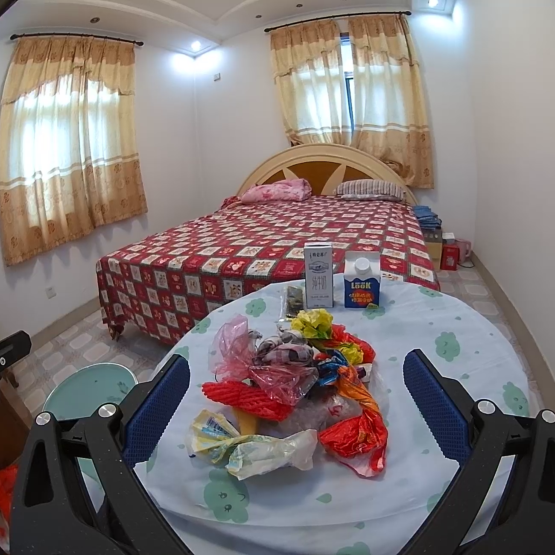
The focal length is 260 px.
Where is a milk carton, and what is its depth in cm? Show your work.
Location: (362, 267)
Edge pixels: (344, 279), (380, 279)
Apparent span = 380 − 344 = 36 px
Actual span ≈ 7.2 cm
Depth = focal length × actual span ÷ apparent span = 260 × 7.2 ÷ 36 = 52.0 cm
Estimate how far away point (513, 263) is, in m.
1.337
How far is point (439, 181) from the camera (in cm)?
217.3
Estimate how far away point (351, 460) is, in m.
0.221
